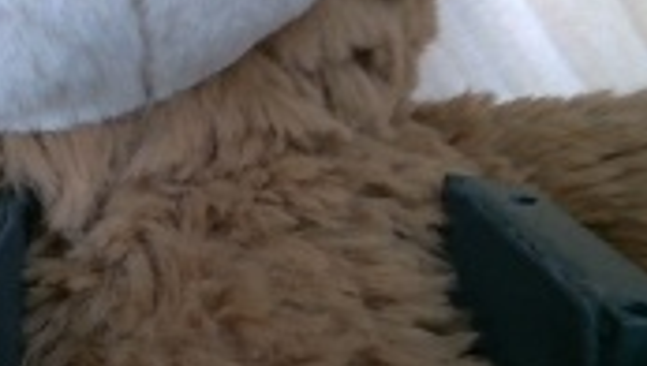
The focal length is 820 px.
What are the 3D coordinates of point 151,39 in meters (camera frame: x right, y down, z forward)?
(-0.020, -0.017, 0.093)

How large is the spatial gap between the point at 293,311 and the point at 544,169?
5.6cm

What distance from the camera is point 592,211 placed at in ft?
0.43

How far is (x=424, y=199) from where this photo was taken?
0.11 m

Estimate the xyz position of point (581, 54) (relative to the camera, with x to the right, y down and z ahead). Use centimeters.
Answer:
(5.6, -2.9, 19.7)

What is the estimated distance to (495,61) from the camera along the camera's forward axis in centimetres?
19.3

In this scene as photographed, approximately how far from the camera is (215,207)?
9.7 cm

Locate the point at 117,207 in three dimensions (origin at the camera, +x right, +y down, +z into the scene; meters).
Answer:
(-0.024, 0.003, 0.093)

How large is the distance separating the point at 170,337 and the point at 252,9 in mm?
38

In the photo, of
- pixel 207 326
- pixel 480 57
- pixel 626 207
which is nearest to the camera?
pixel 207 326

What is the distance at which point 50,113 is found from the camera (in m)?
0.09

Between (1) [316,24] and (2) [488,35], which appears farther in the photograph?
(2) [488,35]

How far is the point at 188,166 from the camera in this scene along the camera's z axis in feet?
0.31

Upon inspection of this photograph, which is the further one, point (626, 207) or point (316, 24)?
point (626, 207)

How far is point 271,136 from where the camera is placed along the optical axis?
100 mm

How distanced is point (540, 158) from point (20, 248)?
0.08 meters

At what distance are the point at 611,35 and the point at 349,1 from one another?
114 millimetres

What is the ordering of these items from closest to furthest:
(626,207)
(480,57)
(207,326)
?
(207,326)
(626,207)
(480,57)

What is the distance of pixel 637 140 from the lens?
13.2 centimetres

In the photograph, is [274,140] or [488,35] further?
[488,35]

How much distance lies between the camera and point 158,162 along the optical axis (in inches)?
3.71

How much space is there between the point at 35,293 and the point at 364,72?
0.05 m
